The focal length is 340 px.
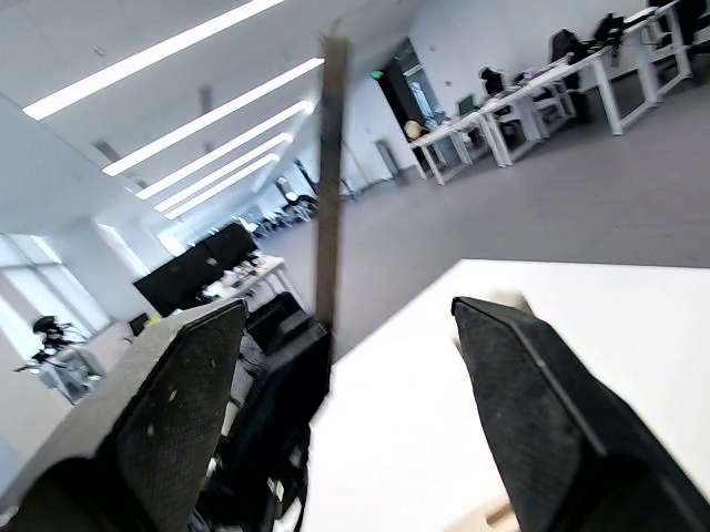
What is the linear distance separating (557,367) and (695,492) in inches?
0.91

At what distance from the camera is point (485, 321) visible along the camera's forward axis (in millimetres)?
80

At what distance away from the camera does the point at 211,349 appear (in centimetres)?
7.8

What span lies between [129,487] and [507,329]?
0.08 metres

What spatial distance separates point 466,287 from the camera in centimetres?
67.7

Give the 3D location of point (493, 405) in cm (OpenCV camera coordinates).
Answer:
(3.3, 2.8, 7.9)

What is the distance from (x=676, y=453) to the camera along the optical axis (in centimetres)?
26.7

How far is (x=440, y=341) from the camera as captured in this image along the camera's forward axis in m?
0.57

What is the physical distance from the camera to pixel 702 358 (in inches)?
12.37

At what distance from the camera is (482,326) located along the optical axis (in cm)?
8.2

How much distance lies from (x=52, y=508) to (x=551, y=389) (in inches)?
3.27

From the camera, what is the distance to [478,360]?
85 mm

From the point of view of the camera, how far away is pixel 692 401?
290 millimetres

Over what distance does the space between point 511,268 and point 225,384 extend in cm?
65.3

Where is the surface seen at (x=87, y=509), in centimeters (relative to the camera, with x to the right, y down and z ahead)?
(-4.5, 3.8, 5.7)

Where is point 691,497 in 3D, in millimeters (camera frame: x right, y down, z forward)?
(43, 27, 42)
